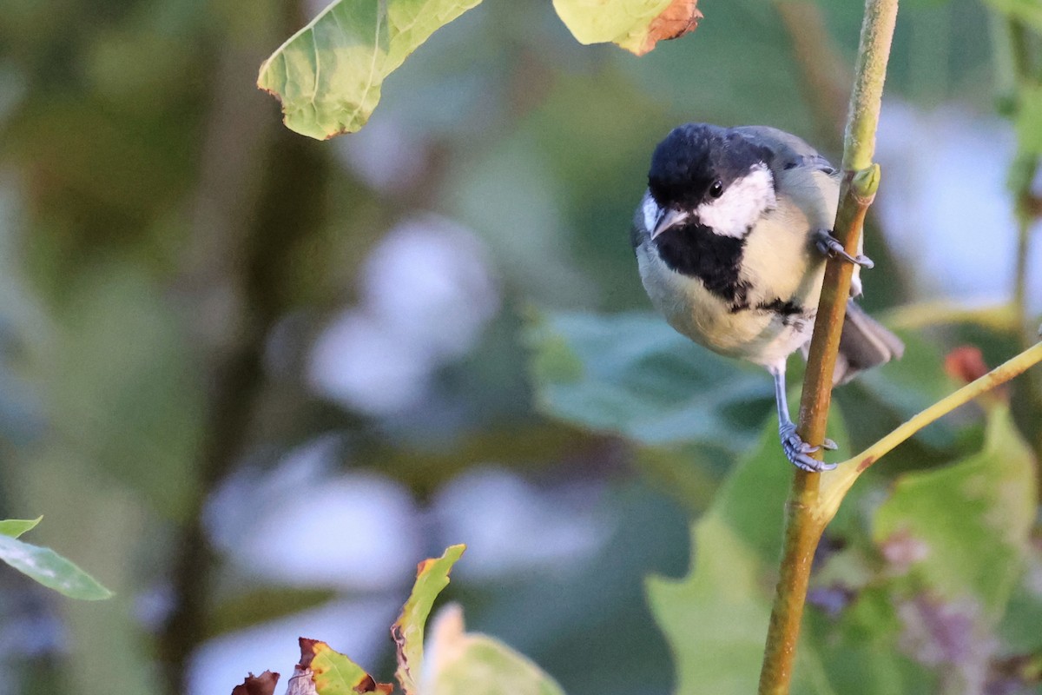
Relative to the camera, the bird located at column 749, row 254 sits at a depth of 38 cm.
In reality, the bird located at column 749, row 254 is 5 cm wide.
